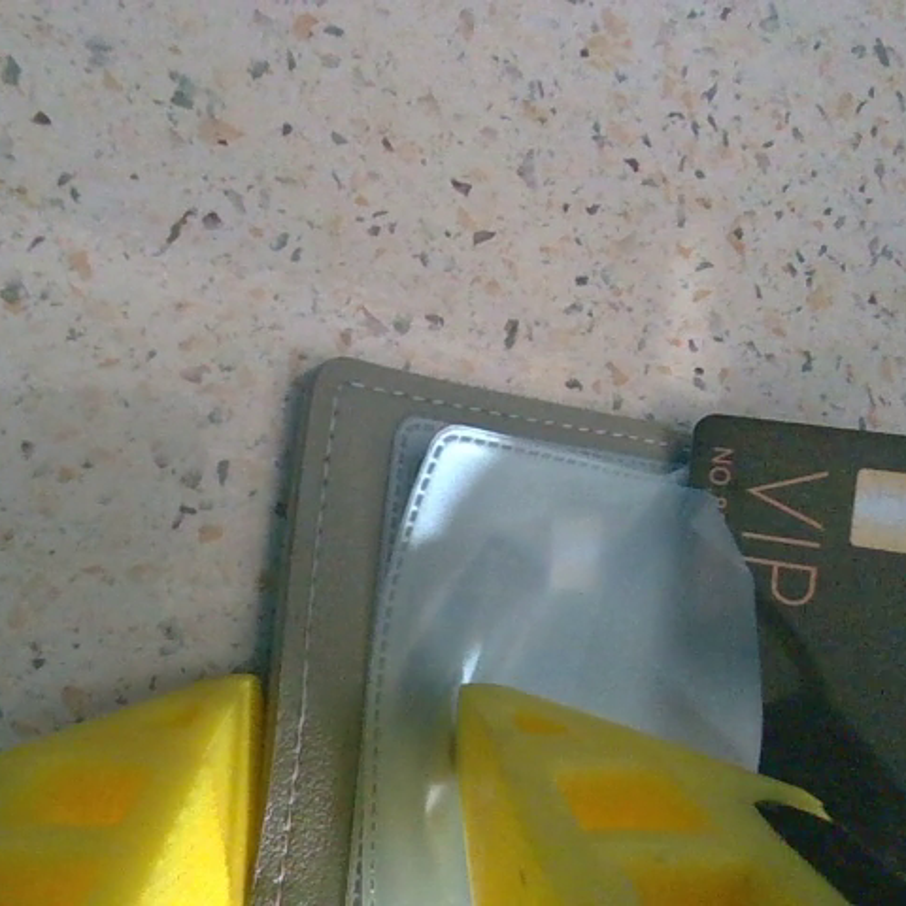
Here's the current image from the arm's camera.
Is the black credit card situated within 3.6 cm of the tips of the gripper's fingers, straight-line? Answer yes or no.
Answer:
no
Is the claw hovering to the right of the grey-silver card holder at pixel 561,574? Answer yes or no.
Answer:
no
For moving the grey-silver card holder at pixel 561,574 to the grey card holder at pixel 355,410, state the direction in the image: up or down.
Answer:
up
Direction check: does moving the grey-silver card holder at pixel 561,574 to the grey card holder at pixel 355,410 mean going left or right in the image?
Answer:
left
